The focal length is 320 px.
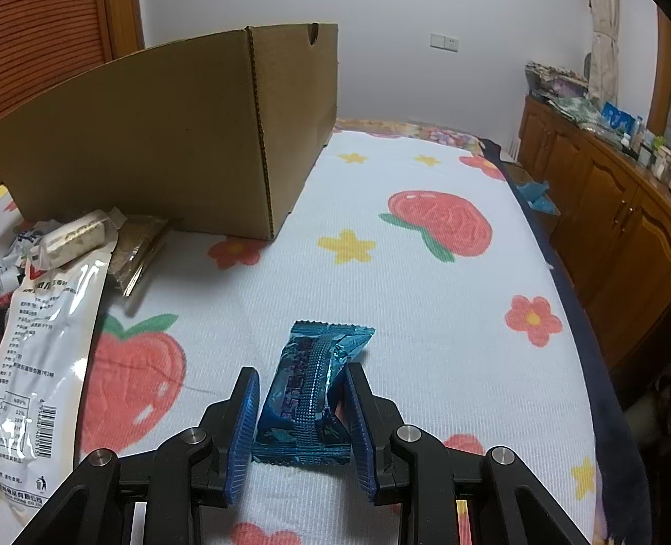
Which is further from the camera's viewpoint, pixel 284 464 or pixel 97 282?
pixel 97 282

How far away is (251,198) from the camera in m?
0.165

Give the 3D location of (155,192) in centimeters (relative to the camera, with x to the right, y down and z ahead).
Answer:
(-10.9, -5.2, 16.9)

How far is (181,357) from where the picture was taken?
128mm

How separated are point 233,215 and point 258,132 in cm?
5.7

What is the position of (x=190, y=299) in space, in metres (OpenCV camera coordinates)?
(-0.075, 0.014, 0.152)

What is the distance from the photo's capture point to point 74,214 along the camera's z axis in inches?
7.64

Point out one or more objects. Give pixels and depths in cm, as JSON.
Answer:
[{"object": "strawberry-print sheet", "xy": [412, 284], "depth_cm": 16.6}, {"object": "blue foil snack packet", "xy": [309, 397], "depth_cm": 10.3}, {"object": "cardboard box", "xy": [186, 145], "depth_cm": 14.3}]

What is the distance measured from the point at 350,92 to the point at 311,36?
1.870m

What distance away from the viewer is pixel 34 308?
11.3cm

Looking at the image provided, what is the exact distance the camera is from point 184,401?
0.370 feet

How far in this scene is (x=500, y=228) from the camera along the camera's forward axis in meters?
0.209

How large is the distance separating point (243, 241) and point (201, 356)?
0.081 m

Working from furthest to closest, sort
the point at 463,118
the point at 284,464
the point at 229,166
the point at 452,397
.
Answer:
1. the point at 463,118
2. the point at 229,166
3. the point at 452,397
4. the point at 284,464

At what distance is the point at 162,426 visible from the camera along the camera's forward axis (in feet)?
0.338

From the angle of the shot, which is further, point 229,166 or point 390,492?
point 229,166

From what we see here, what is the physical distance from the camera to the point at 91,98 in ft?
0.392

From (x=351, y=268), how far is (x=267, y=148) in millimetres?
77
